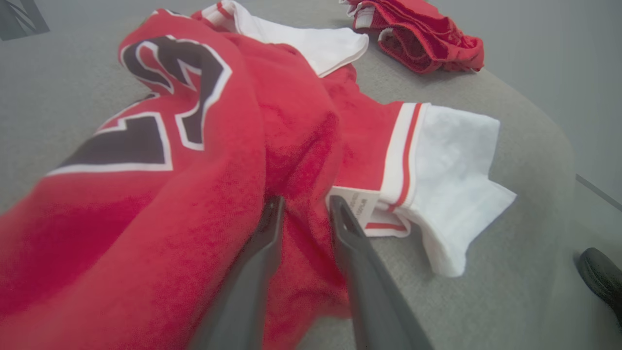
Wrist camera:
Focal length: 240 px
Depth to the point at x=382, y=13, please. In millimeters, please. The camera is 238 millimeters from the point at x=382, y=13.
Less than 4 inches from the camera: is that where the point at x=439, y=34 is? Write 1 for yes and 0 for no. 0
